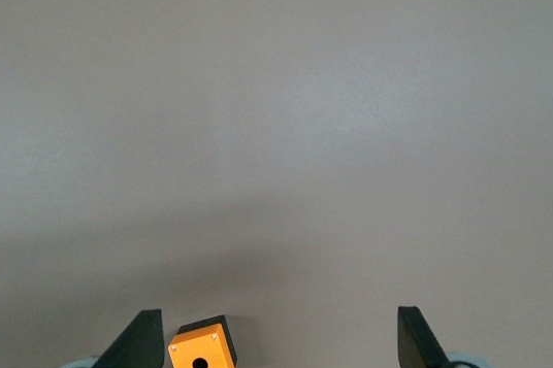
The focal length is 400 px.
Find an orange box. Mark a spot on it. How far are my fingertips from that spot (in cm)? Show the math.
Where the fingertips would meet: at (280, 313), depth ≈ 16.4 cm
Orange box: at (202, 352), depth ≈ 55.9 cm
Forward = object depth − fingertip depth = 55.9 − 16.4 = 39.5 cm
Right of the fingertips ≈ -13.6 cm
Down from the fingertips ≈ 19.9 cm
Straight-line distance = √(forward² + right² + down²) = √(39.5² + (-13.6)² + 19.9²) = 46.3 cm
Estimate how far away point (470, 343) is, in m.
0.633
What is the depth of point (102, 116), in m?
0.591
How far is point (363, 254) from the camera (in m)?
0.619
